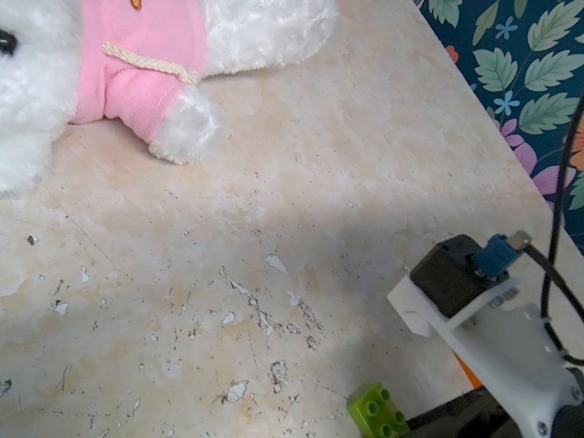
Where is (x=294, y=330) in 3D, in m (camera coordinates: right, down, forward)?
(0.000, 0.079, 0.283)

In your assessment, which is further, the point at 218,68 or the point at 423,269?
the point at 218,68

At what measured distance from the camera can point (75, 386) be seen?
184 millimetres

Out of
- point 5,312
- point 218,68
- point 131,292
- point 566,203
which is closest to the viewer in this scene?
point 5,312

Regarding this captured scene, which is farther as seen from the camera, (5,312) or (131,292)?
(131,292)

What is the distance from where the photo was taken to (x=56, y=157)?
0.799ft

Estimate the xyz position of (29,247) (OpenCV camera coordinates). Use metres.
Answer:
(-0.162, 0.015, 0.205)

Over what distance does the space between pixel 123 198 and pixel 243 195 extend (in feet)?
0.333

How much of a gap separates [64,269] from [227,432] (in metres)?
0.139

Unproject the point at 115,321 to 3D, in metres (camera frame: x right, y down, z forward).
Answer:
(-0.109, 0.059, 0.213)

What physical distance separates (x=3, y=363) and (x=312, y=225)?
0.836 ft

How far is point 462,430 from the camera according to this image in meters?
0.198

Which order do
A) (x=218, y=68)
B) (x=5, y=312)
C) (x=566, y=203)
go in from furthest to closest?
1. (x=566, y=203)
2. (x=218, y=68)
3. (x=5, y=312)

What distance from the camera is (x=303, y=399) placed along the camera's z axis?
0.852 ft

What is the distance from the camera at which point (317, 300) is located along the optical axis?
31.0cm

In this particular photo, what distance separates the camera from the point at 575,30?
66.1cm

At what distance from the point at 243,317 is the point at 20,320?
0.469 ft

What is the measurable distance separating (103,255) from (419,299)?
18.9 centimetres

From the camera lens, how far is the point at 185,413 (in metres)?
0.211

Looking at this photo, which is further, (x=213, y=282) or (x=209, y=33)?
(x=209, y=33)

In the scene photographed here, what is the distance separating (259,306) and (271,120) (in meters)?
0.188

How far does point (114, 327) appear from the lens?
21.1 centimetres

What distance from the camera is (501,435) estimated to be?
0.613 feet
